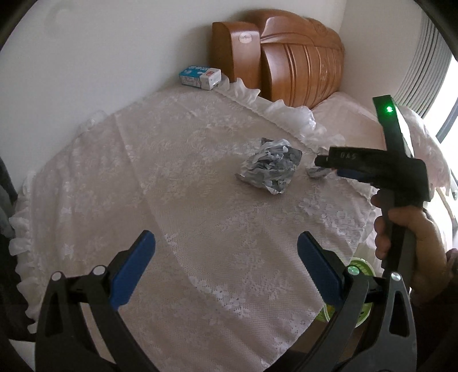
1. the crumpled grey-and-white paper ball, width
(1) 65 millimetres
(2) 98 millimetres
1
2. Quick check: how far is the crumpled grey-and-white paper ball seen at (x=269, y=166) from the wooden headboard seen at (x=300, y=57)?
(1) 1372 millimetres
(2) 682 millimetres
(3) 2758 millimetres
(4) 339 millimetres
2
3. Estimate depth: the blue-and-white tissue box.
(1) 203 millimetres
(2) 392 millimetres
2
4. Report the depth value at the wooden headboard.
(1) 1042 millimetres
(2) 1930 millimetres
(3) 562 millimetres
3
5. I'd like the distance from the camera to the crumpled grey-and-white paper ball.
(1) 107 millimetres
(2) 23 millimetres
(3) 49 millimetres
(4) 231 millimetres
4
